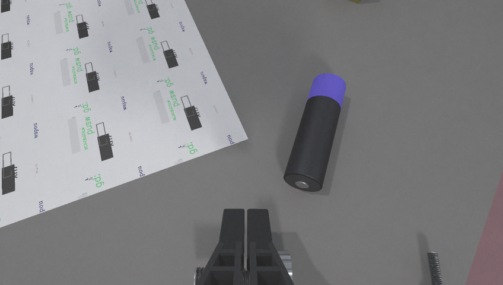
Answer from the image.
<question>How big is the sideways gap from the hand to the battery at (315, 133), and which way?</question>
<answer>1.5 inches right</answer>
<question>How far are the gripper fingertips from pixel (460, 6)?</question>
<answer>9.7 inches</answer>
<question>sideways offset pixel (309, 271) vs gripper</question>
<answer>1.2 inches right</answer>
